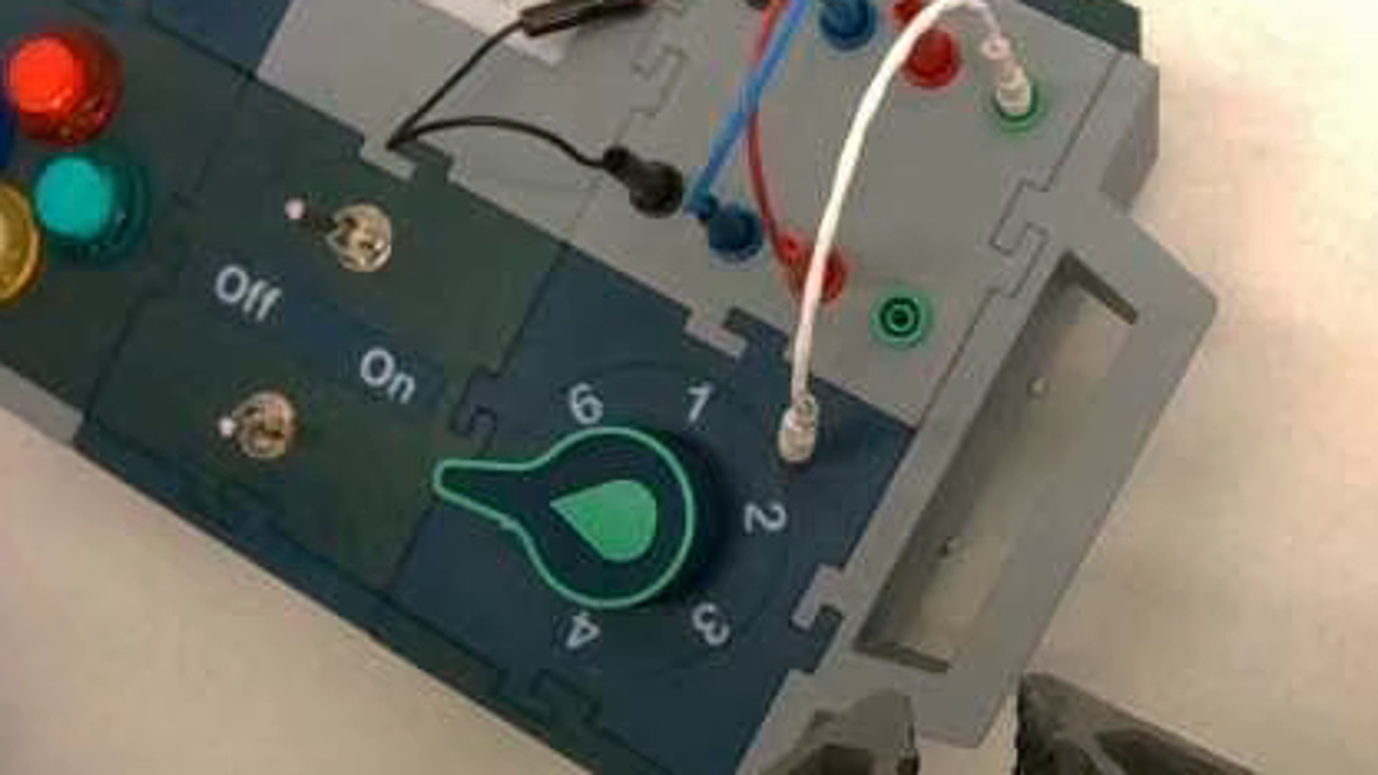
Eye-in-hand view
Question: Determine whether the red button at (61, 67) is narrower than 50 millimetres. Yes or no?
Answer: Yes

